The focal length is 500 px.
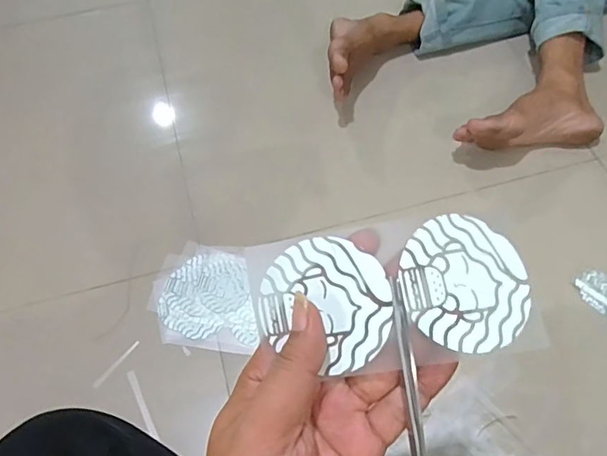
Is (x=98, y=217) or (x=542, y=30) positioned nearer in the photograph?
(x=542, y=30)

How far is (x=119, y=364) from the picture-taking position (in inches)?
23.96

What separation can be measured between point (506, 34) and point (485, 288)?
0.768 metres

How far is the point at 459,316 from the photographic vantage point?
0.245 m

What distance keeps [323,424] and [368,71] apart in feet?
2.319

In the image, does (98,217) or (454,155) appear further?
(98,217)

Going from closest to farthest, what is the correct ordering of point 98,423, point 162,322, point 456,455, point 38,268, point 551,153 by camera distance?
point 98,423, point 456,455, point 162,322, point 551,153, point 38,268

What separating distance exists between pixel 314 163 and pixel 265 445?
0.567 metres

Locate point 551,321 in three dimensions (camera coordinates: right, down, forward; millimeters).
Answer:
(303, 114, 627)

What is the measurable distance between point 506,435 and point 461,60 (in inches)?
23.55

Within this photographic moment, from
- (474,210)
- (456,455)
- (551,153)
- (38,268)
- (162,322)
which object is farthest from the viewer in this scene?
(38,268)

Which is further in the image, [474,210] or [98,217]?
[98,217]

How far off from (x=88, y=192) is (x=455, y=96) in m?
0.661

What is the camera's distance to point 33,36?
0.917m

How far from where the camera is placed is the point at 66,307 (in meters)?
0.648

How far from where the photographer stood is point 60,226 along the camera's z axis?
90.6 cm

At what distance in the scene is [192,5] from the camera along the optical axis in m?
1.003

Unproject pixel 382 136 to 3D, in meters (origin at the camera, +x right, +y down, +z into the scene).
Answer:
(0.122, -0.141, 0.784)

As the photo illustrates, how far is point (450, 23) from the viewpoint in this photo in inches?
32.67

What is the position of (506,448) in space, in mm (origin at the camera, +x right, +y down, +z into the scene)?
(220, 239, 553)

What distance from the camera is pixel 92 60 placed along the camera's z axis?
0.915m

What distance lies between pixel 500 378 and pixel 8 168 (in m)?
0.854

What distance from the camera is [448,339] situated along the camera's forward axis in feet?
0.794
